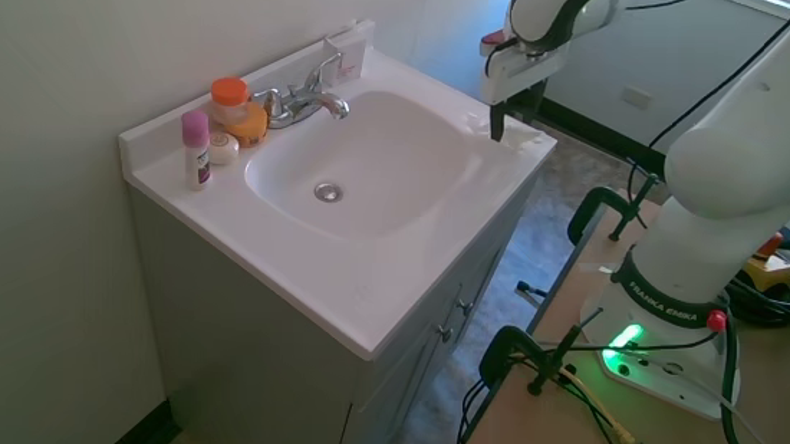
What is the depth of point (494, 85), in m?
0.903
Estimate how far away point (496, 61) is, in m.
0.892
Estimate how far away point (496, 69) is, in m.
0.891
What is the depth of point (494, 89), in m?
0.907
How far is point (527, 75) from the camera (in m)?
0.948
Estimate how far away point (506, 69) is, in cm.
89.8
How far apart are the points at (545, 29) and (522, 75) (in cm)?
19.3
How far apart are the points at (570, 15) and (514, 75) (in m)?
0.204
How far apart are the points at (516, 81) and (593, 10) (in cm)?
19.4
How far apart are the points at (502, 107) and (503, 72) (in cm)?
7.8
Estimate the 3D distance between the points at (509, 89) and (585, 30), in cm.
17.7
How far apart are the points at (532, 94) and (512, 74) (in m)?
0.124
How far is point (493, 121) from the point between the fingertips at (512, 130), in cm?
6.5
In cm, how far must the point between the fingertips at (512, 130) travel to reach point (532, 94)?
7.3
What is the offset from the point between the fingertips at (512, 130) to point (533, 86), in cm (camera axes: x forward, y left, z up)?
-2.8, -3.1, 7.4
